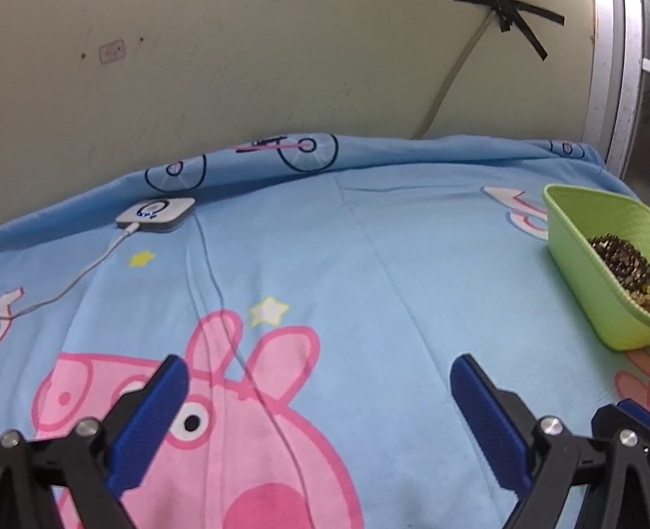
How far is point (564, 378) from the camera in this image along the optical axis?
5.95 inches

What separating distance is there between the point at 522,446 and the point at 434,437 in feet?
0.294

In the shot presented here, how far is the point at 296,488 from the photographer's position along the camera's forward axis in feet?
0.408

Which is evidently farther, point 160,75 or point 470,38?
point 470,38

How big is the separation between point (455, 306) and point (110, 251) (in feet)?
1.074

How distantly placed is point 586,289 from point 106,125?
1.654ft

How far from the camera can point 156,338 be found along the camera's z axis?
0.652ft

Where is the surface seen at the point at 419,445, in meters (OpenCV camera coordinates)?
(0.048, 0.089, 0.137)

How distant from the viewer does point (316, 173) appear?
14.15 inches

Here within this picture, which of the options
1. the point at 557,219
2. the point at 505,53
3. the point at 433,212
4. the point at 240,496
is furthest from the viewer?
the point at 505,53

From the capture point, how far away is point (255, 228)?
29.6cm

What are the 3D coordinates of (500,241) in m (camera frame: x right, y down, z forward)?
(0.161, -0.022, 0.265)

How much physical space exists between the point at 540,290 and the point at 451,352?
0.341ft

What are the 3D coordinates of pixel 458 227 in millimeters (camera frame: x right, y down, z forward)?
(125, -35, 283)

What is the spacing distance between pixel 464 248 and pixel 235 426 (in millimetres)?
221

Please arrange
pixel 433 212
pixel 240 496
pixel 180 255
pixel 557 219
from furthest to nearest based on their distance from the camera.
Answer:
pixel 433 212 > pixel 180 255 > pixel 557 219 > pixel 240 496

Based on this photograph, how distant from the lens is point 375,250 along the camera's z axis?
26.2 centimetres

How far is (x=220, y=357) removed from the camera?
0.186 meters

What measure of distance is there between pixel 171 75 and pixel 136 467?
0.371m

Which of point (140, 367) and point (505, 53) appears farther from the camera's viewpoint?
point (505, 53)

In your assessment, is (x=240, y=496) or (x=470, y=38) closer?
(x=240, y=496)

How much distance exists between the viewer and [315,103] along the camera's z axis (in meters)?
0.351

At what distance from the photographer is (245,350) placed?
190 mm
